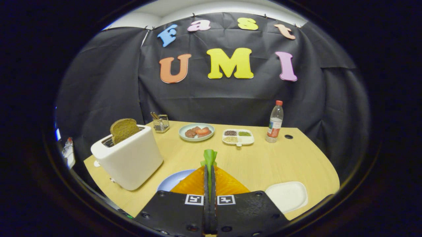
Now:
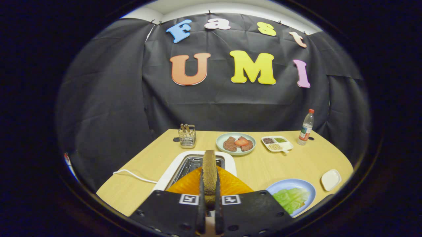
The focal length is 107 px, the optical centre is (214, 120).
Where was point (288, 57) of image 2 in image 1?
[271, 49]
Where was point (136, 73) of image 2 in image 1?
[133, 74]
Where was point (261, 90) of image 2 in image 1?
[238, 84]
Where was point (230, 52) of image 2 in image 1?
[207, 51]
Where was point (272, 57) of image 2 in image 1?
[249, 51]
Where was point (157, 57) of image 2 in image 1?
[150, 60]
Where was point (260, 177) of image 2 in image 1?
[194, 161]
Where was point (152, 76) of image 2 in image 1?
[146, 76]
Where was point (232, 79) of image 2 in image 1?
[209, 76]
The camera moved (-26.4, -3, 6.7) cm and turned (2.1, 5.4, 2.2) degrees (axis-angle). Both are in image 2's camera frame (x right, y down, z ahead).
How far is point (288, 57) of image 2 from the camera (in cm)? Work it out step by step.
In image 1: (271, 49)
Lens distortion: too large to triangulate
Depth: about 57.1 cm
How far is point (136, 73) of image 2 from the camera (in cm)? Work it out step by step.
In image 1: (133, 74)
Lens distortion: too large to triangulate
Depth: about 60.5 cm
